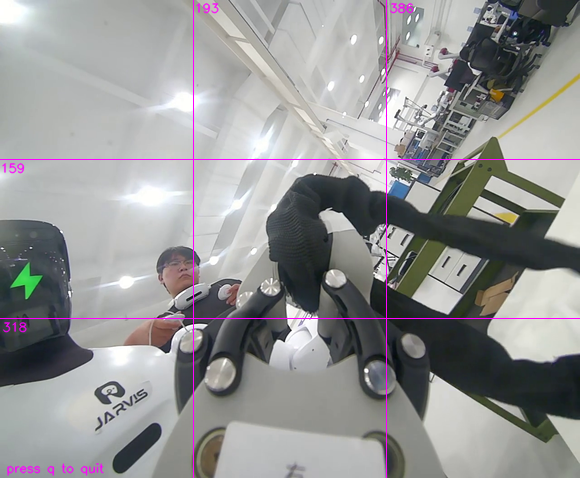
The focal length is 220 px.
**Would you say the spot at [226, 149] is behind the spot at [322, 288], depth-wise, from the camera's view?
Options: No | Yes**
Yes

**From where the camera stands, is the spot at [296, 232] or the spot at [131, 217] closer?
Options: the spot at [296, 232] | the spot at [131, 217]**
the spot at [296, 232]

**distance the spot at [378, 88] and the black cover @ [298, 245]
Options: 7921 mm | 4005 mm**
7921 mm

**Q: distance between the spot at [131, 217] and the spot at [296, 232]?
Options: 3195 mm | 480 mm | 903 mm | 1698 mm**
3195 mm

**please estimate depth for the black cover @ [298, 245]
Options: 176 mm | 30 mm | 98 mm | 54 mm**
98 mm

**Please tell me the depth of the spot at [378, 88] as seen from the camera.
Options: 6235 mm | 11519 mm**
6235 mm

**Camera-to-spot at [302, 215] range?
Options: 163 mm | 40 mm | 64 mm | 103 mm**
103 mm

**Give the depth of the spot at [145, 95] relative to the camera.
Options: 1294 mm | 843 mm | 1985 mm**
1985 mm

